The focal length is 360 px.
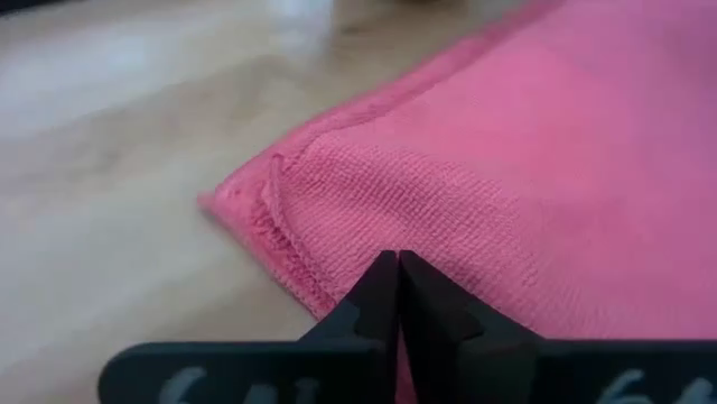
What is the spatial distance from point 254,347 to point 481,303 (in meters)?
0.050

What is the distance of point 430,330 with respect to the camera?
7.1 cm

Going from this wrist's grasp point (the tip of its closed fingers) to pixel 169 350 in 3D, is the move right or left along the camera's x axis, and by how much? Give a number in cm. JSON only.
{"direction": "left", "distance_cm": 2.9}

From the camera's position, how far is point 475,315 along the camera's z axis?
66mm

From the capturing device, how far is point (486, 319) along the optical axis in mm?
65

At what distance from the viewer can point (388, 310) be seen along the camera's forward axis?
0.069 metres

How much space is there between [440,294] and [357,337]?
24 mm

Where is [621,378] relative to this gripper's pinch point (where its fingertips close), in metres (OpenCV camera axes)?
(0.015, -0.002, -0.074)

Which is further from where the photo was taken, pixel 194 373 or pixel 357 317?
pixel 357 317

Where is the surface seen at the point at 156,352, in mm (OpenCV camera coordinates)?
(-20, 14, 35)

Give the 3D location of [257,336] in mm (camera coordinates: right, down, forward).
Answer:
(-29, 36, 100)

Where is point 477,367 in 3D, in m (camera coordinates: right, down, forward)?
(0.016, 0.022, 0.050)

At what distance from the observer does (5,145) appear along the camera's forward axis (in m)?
0.119

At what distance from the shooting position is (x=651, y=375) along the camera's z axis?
0.115 ft

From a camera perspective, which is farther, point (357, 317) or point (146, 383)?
point (357, 317)

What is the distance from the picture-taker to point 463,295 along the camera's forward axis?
74mm

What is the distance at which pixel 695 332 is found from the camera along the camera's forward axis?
0.112 metres

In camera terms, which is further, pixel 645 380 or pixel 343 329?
pixel 343 329

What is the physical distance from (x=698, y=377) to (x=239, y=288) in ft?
0.326

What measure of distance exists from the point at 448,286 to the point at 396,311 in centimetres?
1.4

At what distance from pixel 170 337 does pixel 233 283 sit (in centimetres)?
2.1

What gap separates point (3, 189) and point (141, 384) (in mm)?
119

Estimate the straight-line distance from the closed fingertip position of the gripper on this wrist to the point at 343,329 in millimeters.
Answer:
49

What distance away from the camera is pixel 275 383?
0.118ft
